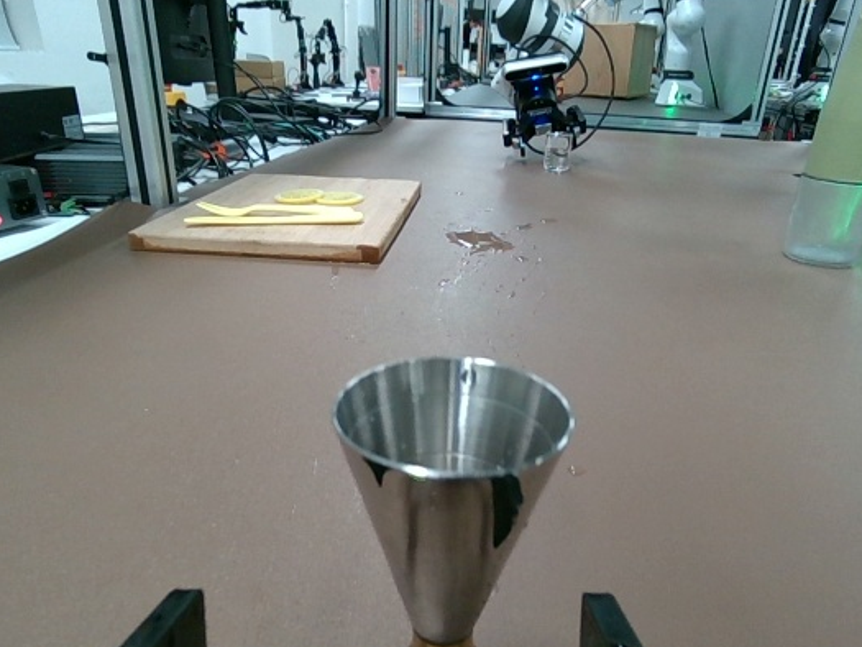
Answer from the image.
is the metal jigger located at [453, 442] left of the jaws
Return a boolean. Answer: False
